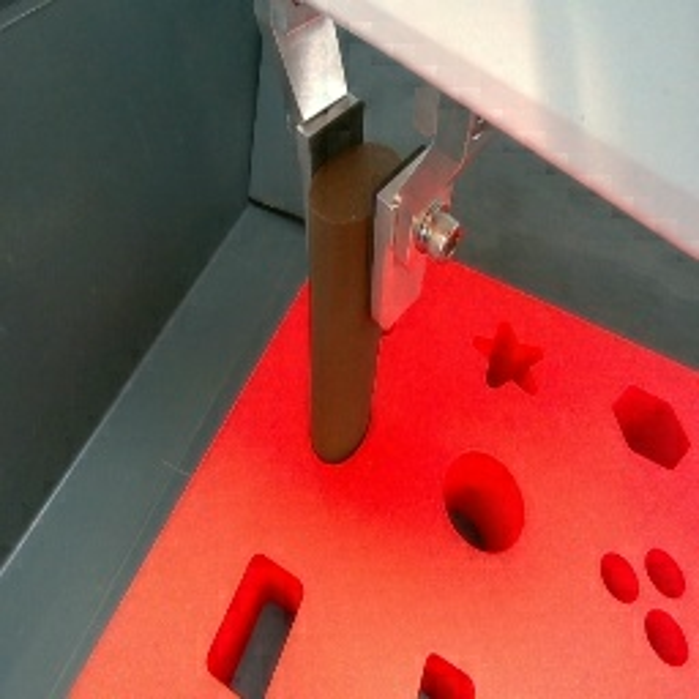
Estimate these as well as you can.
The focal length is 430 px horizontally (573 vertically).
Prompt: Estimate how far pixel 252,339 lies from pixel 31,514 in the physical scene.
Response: They're about 139 millimetres apart.

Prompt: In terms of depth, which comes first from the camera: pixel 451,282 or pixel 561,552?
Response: Should be pixel 561,552.

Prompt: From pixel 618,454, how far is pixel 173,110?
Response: Straight line: 292 millimetres.

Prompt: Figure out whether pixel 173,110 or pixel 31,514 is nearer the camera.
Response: Pixel 31,514 is the nearer one.

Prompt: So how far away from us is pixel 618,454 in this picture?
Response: Roughly 195 millimetres.

